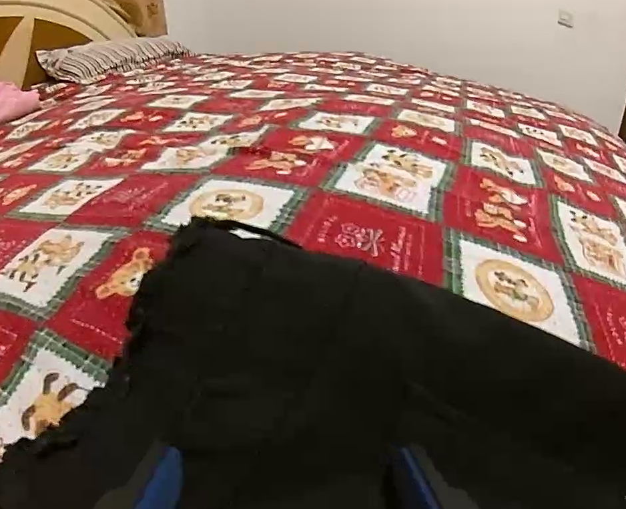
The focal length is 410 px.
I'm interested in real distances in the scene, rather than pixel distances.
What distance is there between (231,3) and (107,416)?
7.948 feet

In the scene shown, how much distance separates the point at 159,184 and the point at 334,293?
0.243m

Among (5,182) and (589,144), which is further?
(589,144)

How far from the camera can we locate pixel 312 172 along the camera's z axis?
0.344 metres

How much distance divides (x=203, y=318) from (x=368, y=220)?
0.167 meters

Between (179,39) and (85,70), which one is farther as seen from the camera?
(179,39)

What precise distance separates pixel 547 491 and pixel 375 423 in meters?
0.070

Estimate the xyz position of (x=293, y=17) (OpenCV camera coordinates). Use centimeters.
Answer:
(-7.7, -131.4, 196.6)

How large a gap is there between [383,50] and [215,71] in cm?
135.4

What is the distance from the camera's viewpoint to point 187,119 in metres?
0.533

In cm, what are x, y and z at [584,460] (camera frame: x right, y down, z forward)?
(10.2, 6.8, 11.1)

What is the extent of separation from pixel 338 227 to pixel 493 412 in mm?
163

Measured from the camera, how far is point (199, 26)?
6.719ft

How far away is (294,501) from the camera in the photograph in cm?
11.8

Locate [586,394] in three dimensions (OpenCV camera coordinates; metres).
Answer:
(0.103, 0.045, 0.120)

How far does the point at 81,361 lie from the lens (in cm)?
15.8

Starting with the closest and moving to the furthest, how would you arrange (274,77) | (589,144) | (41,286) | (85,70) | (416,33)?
(41,286) → (589,144) → (274,77) → (85,70) → (416,33)

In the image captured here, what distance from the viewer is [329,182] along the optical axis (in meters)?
0.326

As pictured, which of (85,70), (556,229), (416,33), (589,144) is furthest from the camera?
(416,33)

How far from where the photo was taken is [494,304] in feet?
0.689

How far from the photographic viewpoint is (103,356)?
0.530 feet

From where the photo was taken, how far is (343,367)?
126 mm

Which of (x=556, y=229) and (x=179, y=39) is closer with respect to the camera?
(x=556, y=229)
